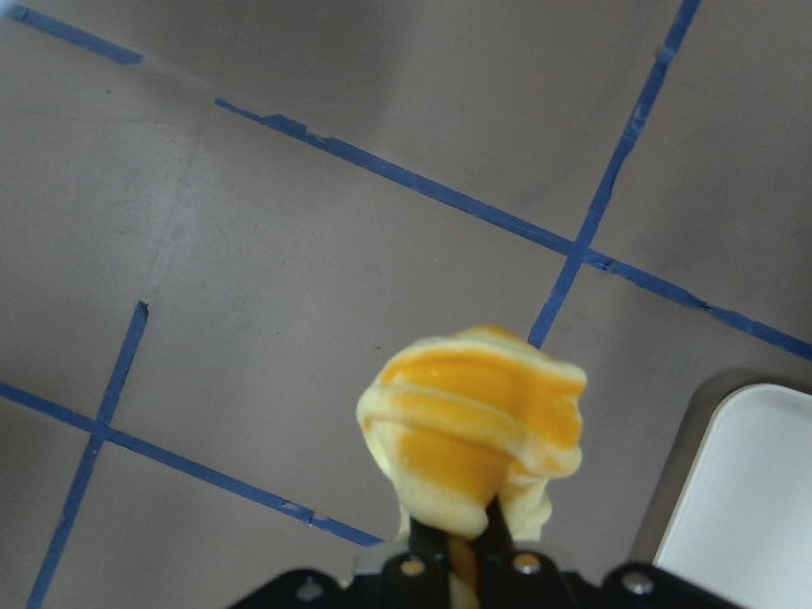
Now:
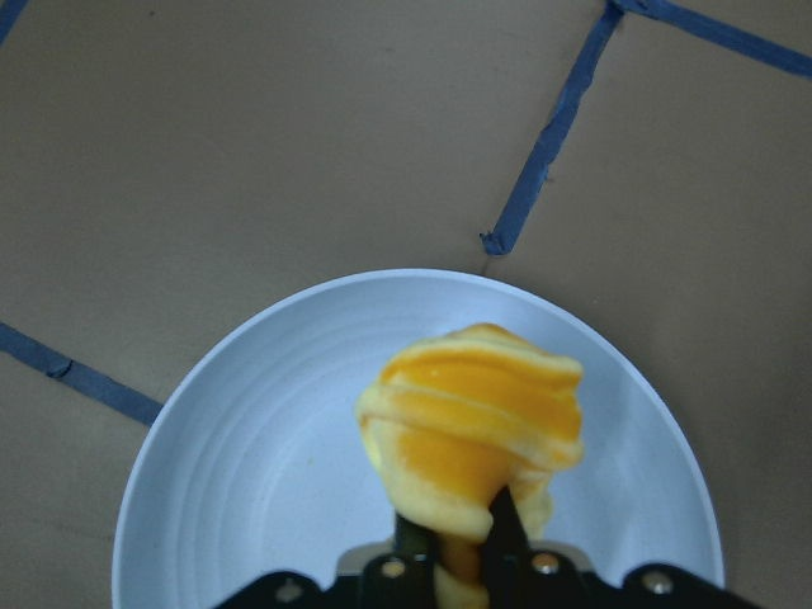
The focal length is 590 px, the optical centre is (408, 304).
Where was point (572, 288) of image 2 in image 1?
out of view
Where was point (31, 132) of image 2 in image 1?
out of view
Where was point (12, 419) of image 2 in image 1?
out of view
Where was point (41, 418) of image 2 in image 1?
[16, 46]
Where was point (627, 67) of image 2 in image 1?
out of view
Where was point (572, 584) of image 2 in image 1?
on the gripper
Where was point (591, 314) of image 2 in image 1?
out of view
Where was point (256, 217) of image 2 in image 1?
out of view
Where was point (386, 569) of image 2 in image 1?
on the gripper
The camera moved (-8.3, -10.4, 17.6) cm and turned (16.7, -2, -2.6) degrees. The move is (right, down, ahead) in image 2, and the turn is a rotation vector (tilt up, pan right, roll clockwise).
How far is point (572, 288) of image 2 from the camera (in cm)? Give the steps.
Same point in image 1: out of view, so can't triangulate
Depth ~ 22.7 cm
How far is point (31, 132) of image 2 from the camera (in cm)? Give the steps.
Same point in image 1: out of view, so can't triangulate
Depth ~ 25.1 cm
